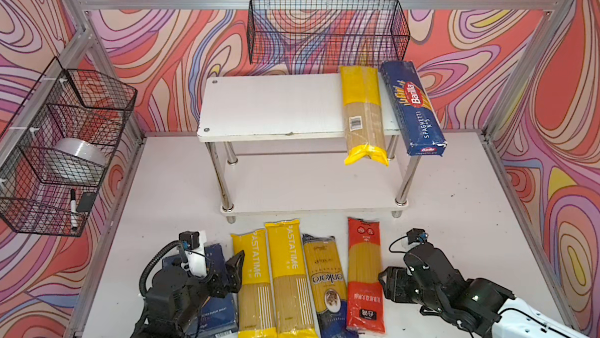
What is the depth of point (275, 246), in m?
0.96
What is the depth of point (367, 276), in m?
0.89
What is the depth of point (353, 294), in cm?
85.8
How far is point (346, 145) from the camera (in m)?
0.71
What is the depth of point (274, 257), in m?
0.94
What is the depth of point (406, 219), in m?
1.02
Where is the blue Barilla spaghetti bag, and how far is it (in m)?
(425, 141), 0.689 m
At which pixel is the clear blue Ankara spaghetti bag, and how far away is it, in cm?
(338, 325), 81.8 cm
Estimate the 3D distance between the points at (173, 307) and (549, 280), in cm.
93.2
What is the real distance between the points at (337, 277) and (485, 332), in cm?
38.4
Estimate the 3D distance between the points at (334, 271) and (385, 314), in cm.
15.3
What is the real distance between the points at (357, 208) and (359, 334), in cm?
30.6
